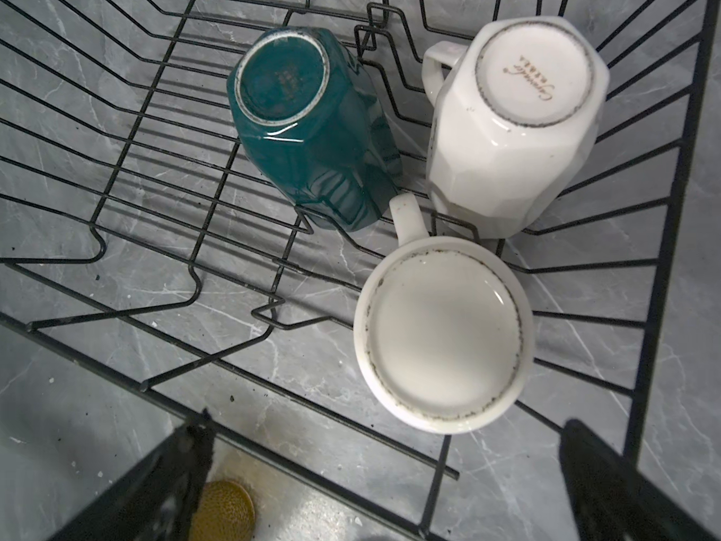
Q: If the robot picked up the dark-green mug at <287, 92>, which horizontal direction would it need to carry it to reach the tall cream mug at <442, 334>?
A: right
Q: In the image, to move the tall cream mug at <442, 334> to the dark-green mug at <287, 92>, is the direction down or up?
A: up
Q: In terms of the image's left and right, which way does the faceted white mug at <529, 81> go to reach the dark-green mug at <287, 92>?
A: left
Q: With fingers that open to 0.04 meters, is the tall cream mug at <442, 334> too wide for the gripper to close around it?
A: yes
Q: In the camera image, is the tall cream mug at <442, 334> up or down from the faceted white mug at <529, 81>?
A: down
